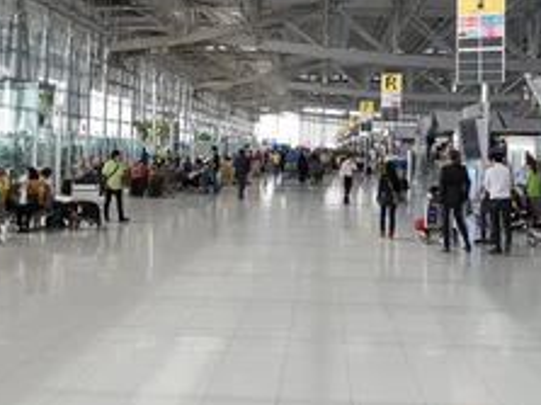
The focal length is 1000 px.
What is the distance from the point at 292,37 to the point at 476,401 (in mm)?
49373

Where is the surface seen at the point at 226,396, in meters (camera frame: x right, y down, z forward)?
(-0.29, 1.28, 6.78)

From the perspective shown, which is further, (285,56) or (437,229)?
(285,56)

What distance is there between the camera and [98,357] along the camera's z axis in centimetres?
795

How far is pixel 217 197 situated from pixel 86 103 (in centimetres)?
1323

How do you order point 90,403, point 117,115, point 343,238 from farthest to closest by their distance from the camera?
point 117,115
point 343,238
point 90,403

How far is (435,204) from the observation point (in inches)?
763

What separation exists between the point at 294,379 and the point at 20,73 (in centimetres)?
3259

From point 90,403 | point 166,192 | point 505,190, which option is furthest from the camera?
point 166,192

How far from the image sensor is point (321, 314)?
33.9ft

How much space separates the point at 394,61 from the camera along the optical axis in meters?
41.7

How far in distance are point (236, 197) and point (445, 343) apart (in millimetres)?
27572

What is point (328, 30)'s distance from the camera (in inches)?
1691

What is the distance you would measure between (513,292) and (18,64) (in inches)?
1130

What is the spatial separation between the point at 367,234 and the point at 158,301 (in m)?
10.7

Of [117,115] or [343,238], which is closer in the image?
[343,238]

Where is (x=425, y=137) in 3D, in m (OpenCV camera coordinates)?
(7.22, -3.05, 46.03)

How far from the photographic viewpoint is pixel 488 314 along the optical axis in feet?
34.5

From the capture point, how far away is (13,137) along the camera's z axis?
2897cm

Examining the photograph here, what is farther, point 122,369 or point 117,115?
point 117,115

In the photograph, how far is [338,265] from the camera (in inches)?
587

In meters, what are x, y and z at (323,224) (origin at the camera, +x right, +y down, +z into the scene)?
(1.25, 0.49, 23.39)

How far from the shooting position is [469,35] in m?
17.5
